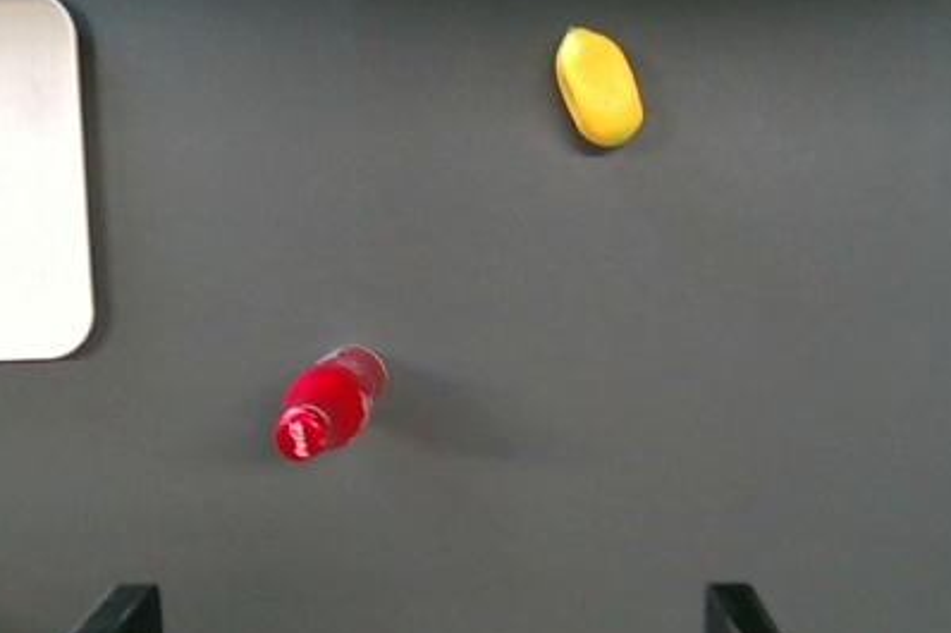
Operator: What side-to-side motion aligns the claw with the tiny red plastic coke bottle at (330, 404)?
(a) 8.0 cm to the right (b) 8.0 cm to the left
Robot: b
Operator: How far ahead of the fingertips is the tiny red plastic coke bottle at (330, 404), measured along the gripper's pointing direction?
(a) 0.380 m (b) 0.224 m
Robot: a
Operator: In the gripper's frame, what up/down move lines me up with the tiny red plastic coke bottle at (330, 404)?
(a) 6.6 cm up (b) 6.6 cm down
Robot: b
